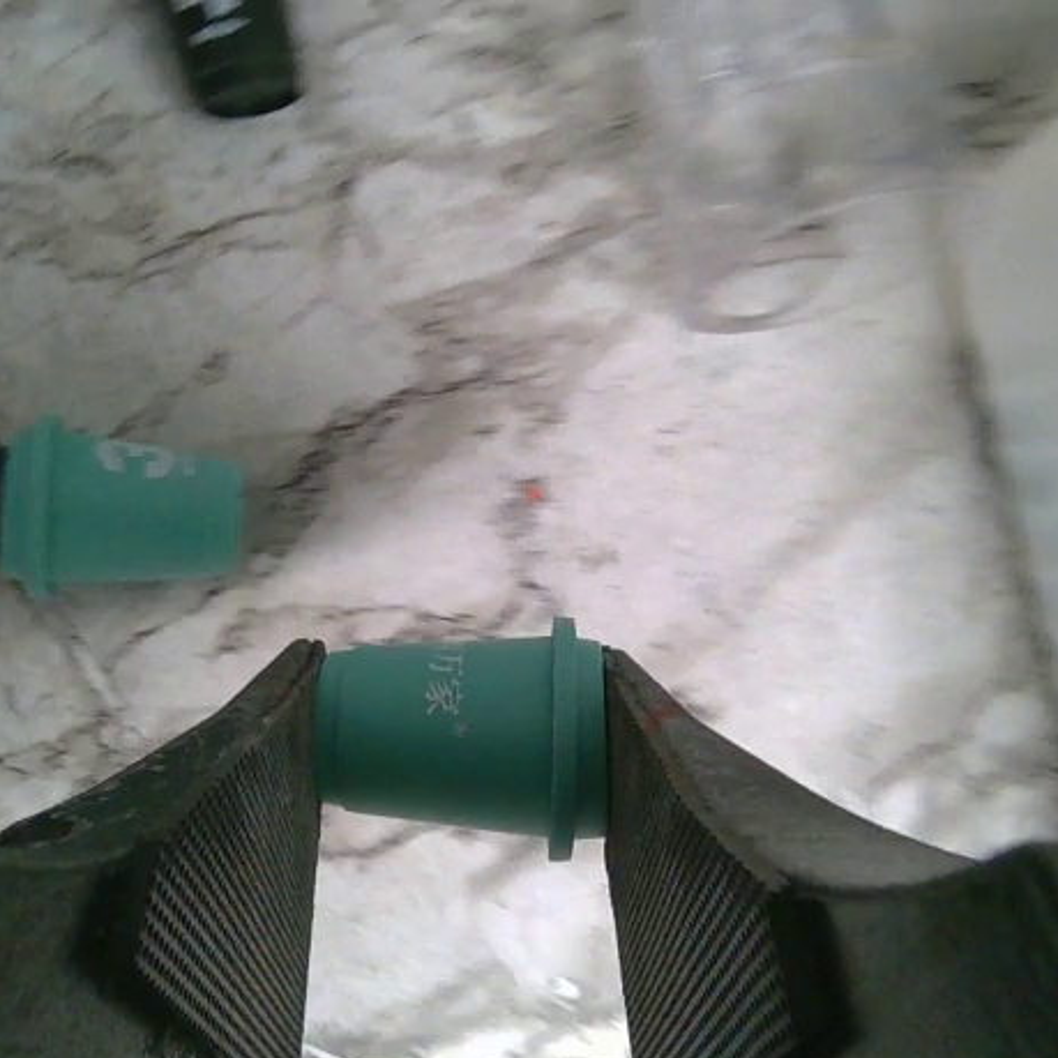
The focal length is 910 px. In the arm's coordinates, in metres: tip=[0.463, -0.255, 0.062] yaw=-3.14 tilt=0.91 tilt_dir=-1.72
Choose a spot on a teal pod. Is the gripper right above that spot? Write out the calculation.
Teal pod: at (480, 736)
Where the gripper would land: (438, 664)
Error right in the picture ≈ 0.004 m
Error up in the picture ≈ -0.009 m
Picture right, in the arm's axes = (cos(yaw), sin(yaw)) = (cos(-3.14), sin(-3.14)) = (-1.000, -0.002)
Picture up, in the arm's axes = (-sin(yaw), cos(yaw)) = (0.002, -1.000)
Move = error right · picture right + error up · picture up = 0.004 · (-1.000, -0.002) + (-0.009) · (0.002, -1.000) = (-0.004, 0.009) m
Goal = tip + move = (0.463, -0.255) + (-0.004, 0.009) = (0.459, -0.246) m
Length of the move = √((-0.004)² + 0.009²) = 0.010 m
Lined up (within 0.02 m)? 0.010 < 0.02, so yes
